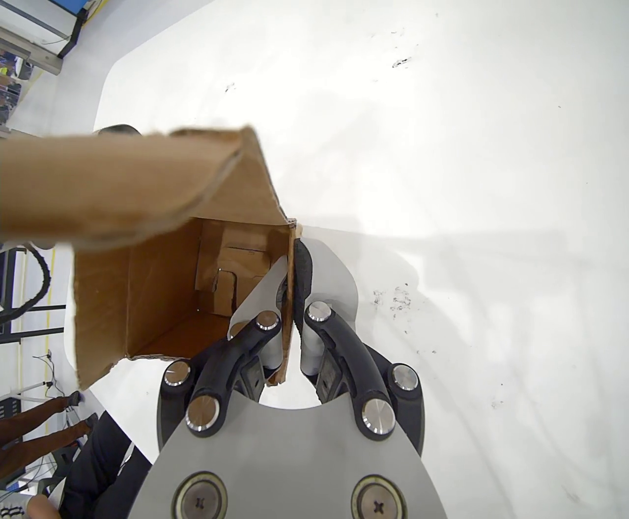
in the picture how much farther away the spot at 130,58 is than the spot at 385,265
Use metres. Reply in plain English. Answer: Roughly 0.235 m.
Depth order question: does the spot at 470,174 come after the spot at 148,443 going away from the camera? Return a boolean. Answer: False
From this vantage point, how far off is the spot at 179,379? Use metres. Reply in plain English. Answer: I'd estimate 0.070 m.
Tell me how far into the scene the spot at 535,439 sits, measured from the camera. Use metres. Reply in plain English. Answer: Somewhere near 0.108 m.
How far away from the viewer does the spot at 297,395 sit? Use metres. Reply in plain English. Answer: 0.184 m.
